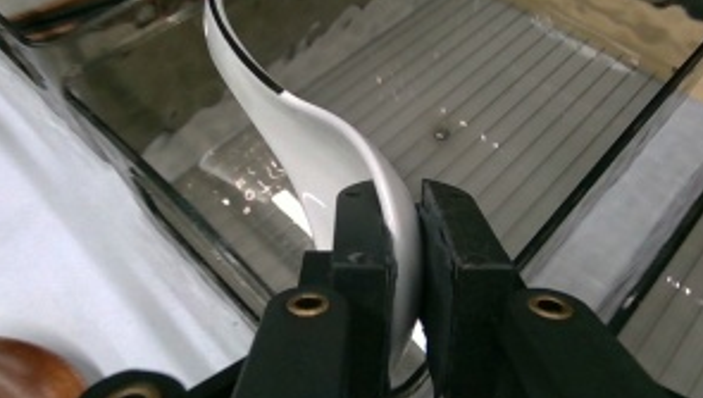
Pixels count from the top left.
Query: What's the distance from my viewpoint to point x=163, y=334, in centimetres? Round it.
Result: About 20 centimetres
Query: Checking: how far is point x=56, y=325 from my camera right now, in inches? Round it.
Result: About 8 inches
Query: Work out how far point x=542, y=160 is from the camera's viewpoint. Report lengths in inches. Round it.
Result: About 10 inches
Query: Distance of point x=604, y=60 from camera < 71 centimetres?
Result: Yes
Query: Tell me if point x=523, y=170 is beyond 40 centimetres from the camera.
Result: No
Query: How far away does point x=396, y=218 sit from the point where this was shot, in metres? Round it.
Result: About 0.09 metres
